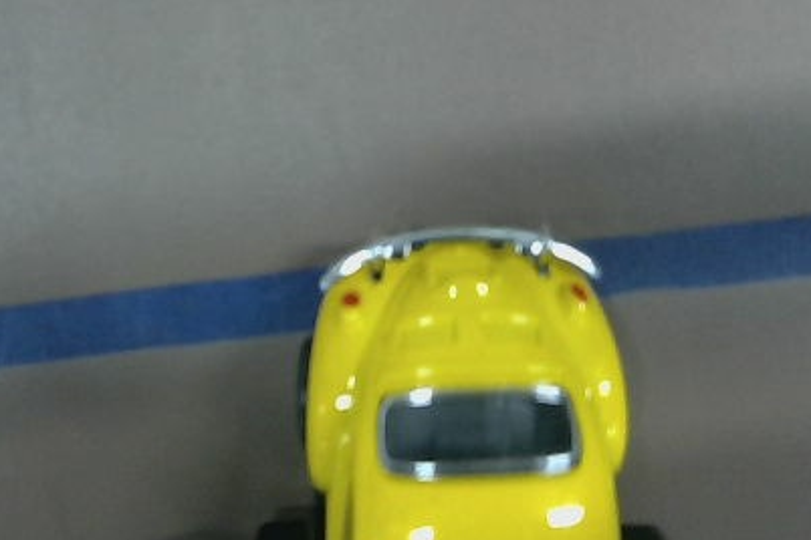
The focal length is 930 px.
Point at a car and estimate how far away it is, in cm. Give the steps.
Location: (465, 399)
Endpoints: (309, 475), (614, 475)
Size in pixels = 614 - 309 = 305 px
Actual size ≈ 4.5 cm
Distance from the camera = focal length × actual size / size in pixels = 930 × 4.5 / 305 = 13.7 cm
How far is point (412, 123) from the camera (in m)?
0.171
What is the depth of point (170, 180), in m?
0.170
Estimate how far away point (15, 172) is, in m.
0.169
